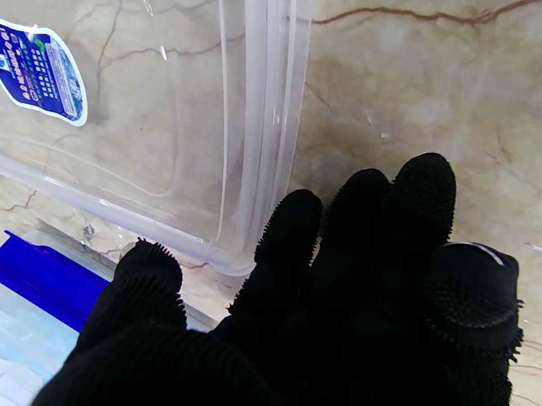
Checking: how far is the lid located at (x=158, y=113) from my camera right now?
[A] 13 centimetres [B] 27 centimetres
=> A
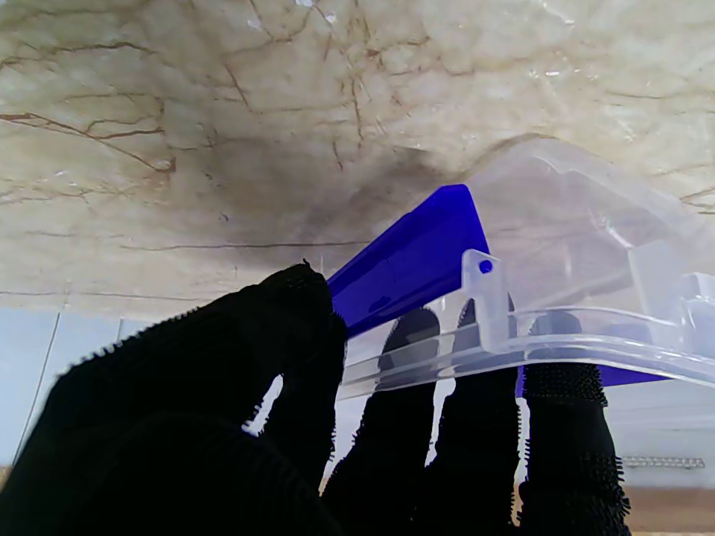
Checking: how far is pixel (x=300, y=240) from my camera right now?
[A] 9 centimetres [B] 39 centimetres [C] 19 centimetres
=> C
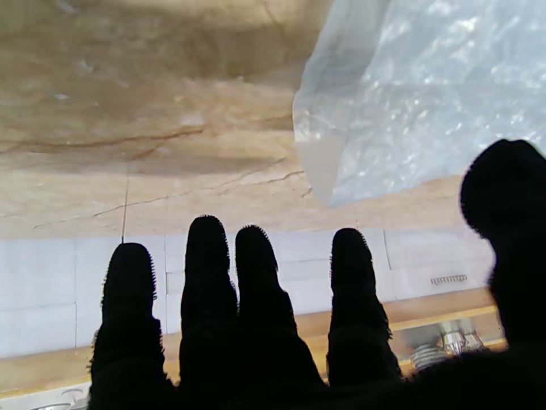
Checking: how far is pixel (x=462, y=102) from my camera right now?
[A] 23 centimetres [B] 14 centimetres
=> B
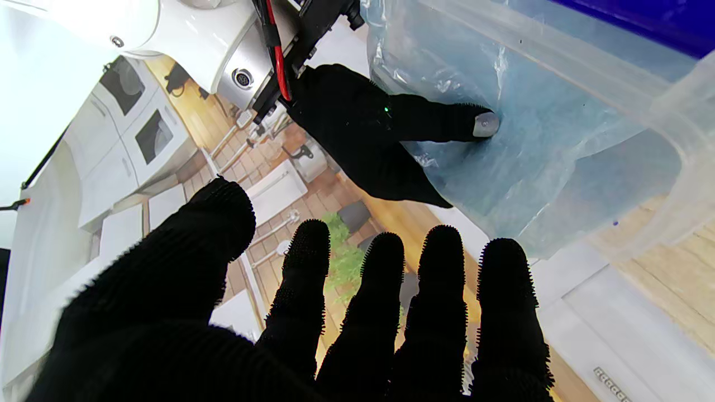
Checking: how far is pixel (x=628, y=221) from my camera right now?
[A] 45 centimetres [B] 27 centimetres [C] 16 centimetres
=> B
